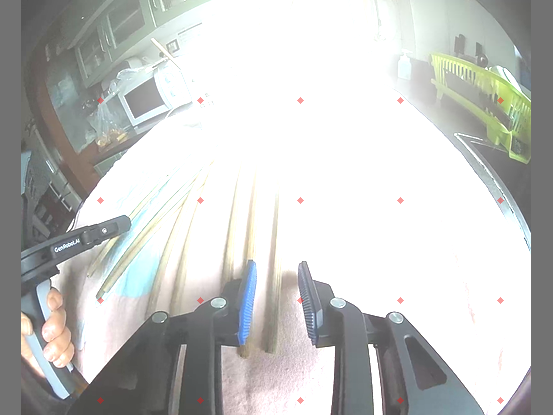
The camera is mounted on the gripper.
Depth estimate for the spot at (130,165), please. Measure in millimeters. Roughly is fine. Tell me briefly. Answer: I'd estimate 360 millimeters.
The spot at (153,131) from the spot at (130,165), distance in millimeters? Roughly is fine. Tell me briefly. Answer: It's about 230 millimeters.
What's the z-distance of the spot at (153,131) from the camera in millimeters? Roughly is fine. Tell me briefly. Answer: Roughly 513 millimeters from the viewpoint.
